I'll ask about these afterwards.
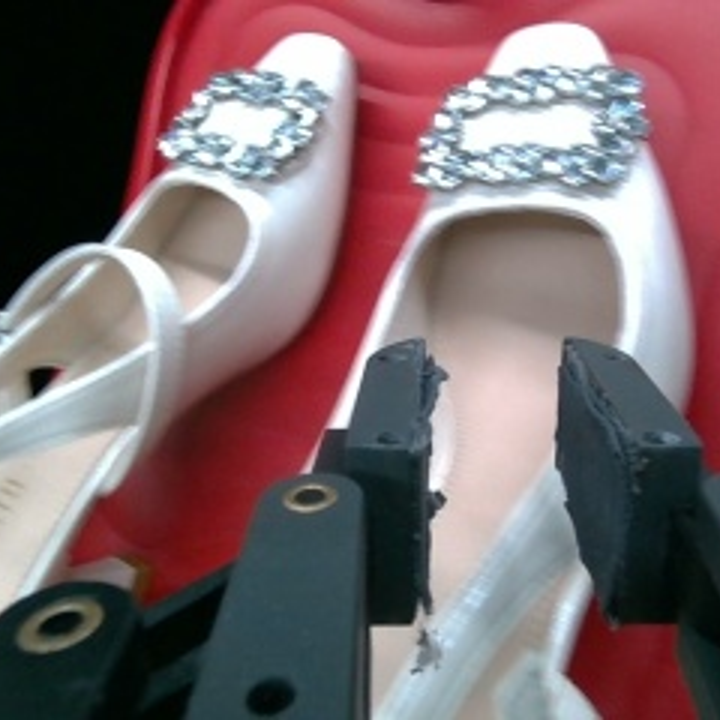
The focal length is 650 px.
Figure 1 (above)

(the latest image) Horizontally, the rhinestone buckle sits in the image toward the right.
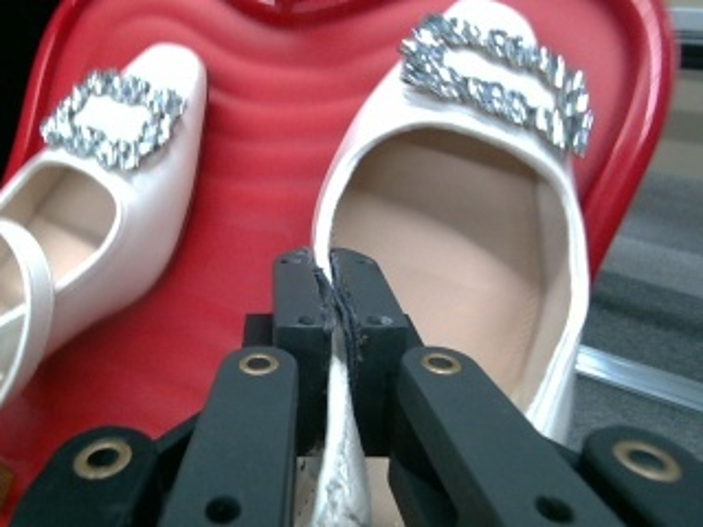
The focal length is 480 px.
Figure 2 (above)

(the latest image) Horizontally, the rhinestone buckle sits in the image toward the left.
